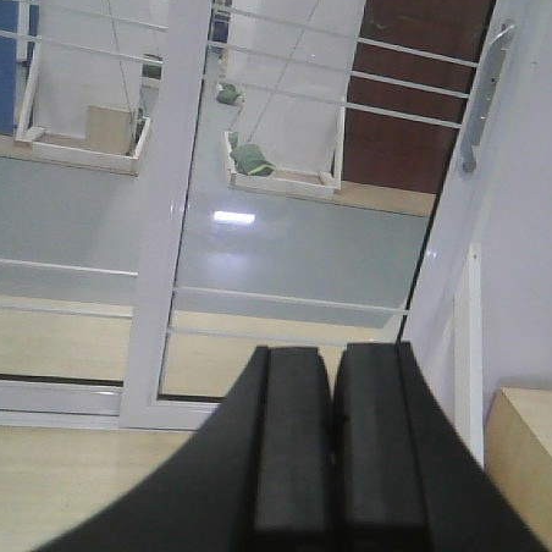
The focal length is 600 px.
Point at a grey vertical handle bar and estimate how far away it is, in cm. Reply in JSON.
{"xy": [492, 62], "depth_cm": 130.5}
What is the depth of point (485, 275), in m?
1.48
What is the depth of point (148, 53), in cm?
117.8
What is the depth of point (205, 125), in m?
1.22
